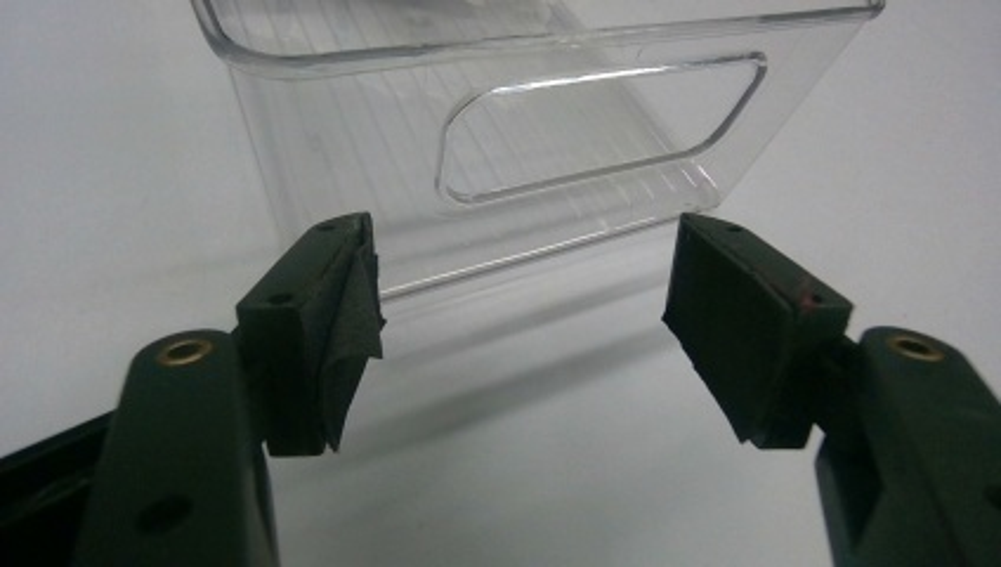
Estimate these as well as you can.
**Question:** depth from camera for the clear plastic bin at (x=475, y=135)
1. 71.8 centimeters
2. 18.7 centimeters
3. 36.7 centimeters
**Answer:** 2

